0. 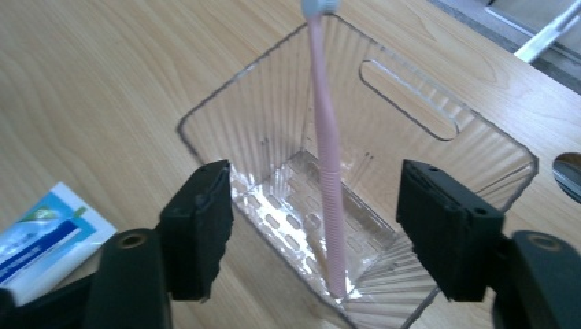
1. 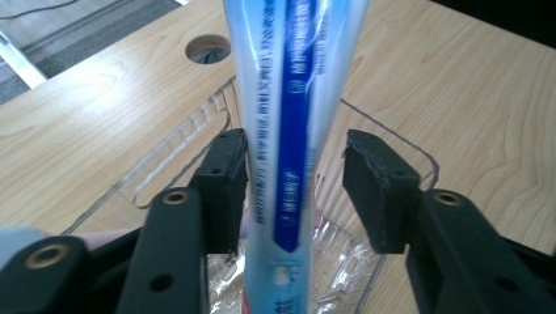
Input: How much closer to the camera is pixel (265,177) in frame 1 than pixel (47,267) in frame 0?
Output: 0.079 m
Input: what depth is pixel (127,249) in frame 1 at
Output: Roughly 0.069 m
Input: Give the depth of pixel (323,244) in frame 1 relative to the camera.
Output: Roughly 0.199 m
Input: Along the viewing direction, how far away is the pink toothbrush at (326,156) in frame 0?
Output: Roughly 0.152 m
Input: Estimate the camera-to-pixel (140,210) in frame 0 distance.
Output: Roughly 0.211 m
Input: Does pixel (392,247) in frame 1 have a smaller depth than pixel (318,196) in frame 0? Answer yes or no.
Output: Yes
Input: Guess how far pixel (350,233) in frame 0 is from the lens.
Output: Roughly 0.207 m
